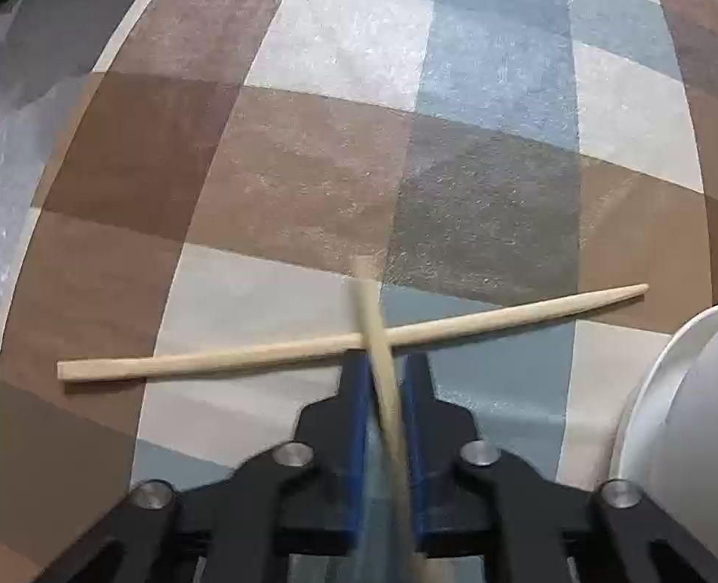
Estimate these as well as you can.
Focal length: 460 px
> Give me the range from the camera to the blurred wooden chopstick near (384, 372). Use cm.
12.5 cm
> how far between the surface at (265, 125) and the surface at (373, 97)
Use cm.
3.9 cm
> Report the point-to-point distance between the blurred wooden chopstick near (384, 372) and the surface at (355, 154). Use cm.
7.0 cm
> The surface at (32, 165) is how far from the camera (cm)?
48.8 cm
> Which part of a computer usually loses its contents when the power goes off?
The RAM
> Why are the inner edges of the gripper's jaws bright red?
They're blue, not red.
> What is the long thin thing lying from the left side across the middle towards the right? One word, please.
Chopstick
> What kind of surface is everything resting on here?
It is a surface covered with a checked cloth in brown, white and blue-grey.
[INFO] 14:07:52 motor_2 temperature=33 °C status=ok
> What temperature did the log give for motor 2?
33 °C
